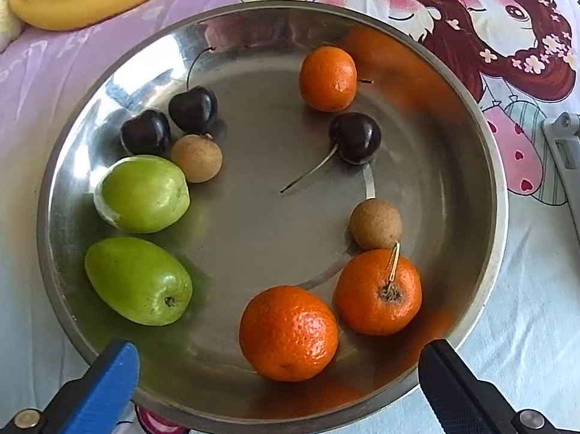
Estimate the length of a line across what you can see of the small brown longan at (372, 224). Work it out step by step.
Real size ≈ 2.4 cm
Endpoints: (350, 224), (402, 224)
Size in pixels = 402 - 350 = 52 px
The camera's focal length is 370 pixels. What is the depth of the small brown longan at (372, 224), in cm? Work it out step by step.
Depth = focal length × real size / size in pixels = 370 × 2.4 / 52 = 17.1 cm
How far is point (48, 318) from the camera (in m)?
0.173
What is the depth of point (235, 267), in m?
0.179
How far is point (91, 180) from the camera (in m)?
0.188
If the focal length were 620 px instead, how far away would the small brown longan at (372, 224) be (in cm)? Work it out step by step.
Depth = focal length × real size / size in pixels = 620 × 2.4 / 52 = 28.6 cm
